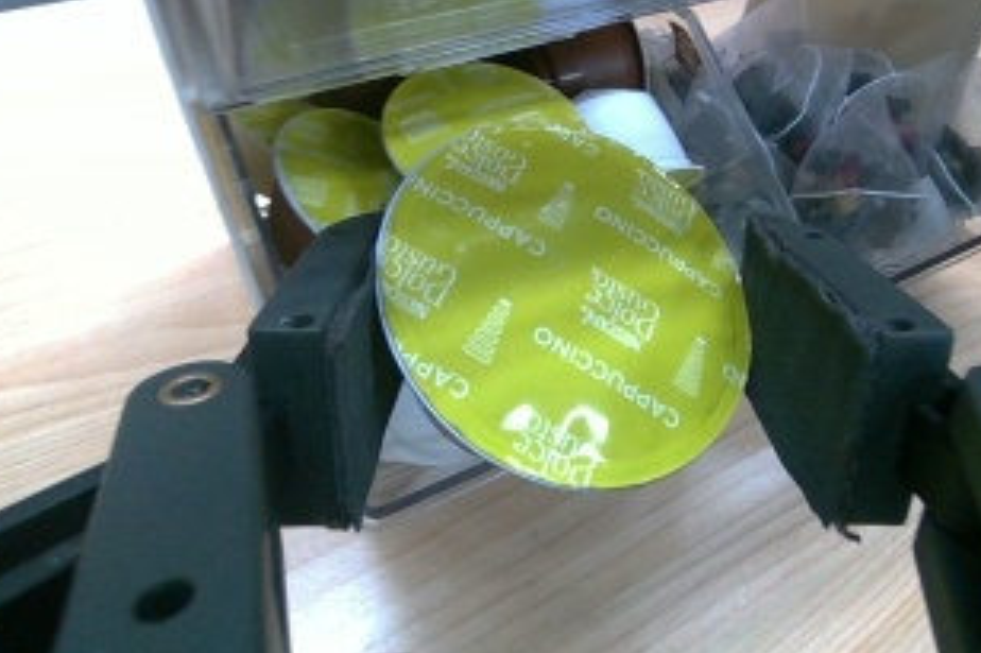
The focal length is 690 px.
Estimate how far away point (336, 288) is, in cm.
7.9
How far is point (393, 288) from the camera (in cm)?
7.9
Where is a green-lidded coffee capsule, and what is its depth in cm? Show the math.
Position in the image: (562, 313)
Edges: (403, 189), (723, 425)
Size in pixels = √((723 − 403)² + (425 − 189)²) = 398 px
Physical size ≈ 4.8 cm
Depth = focal length × physical size / size in pixels = 690 × 4.8 / 398 = 8.3 cm
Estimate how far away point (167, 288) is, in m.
0.264
